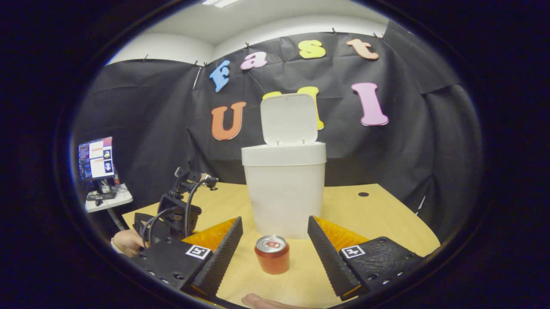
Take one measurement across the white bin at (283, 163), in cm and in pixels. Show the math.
Physical span ≈ 18.4 cm
Edge pixels: (244, 166), (324, 166)
Span in pixels = 324 - 244 = 80 px
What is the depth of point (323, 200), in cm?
57.6
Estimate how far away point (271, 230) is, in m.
0.34
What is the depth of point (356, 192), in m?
0.59
